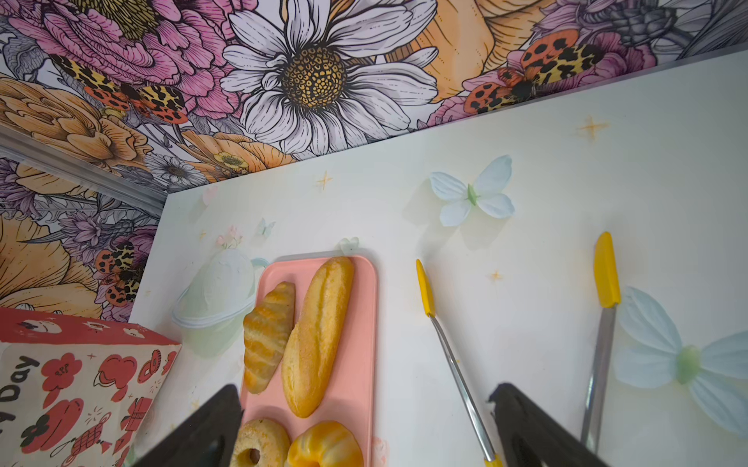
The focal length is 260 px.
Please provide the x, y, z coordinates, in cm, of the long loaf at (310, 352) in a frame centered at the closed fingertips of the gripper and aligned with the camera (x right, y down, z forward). (-7.3, 7.8, 23.6)
